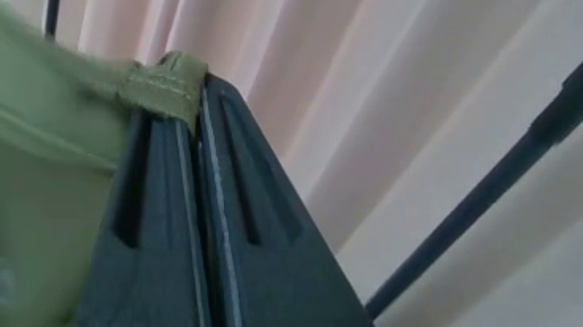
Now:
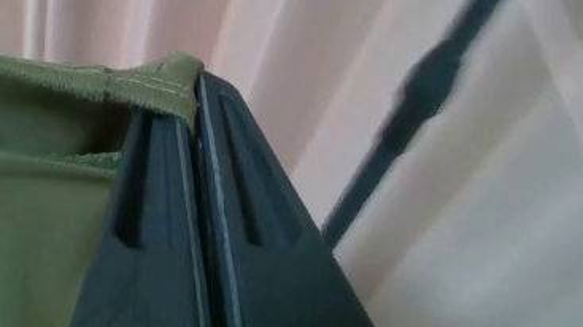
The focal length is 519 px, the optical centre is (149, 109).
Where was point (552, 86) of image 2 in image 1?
out of view
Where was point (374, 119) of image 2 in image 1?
[507, 128]
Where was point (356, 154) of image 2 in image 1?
[482, 163]
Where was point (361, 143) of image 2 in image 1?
[489, 152]
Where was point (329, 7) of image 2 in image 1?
[476, 11]
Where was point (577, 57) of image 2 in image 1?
out of view
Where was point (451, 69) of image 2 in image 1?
out of view
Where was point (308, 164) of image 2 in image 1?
[428, 169]
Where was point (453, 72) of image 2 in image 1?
out of view
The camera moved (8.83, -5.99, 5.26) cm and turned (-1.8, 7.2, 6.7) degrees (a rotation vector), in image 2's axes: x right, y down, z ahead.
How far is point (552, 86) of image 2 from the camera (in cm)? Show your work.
Same point in image 1: out of view, so can't triangulate
Depth by eye ~ 54.2 cm
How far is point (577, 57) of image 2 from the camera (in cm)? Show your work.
Same point in image 1: out of view, so can't triangulate
Depth by eye ~ 51.7 cm
